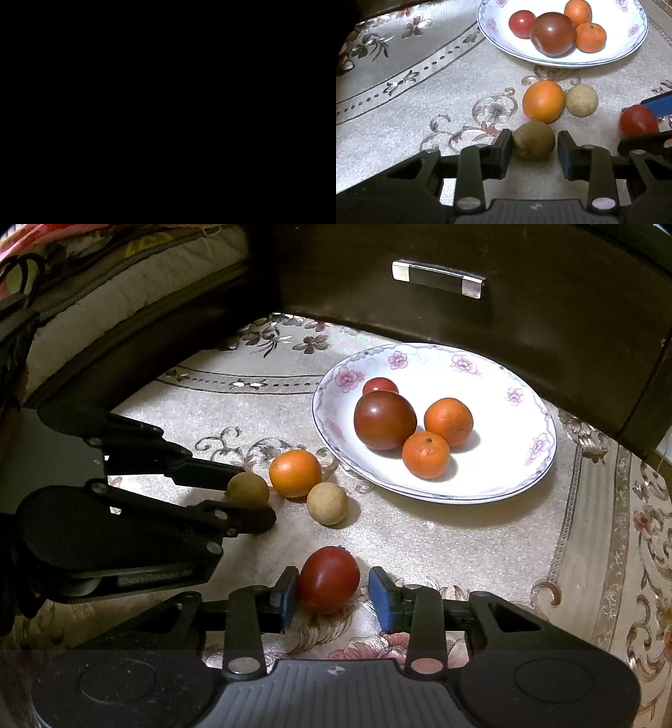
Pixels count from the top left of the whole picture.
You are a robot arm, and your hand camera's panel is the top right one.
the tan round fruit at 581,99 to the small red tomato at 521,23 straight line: 10 centimetres
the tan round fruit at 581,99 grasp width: 3 centimetres
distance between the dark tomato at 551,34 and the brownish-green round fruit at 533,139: 9 centimetres
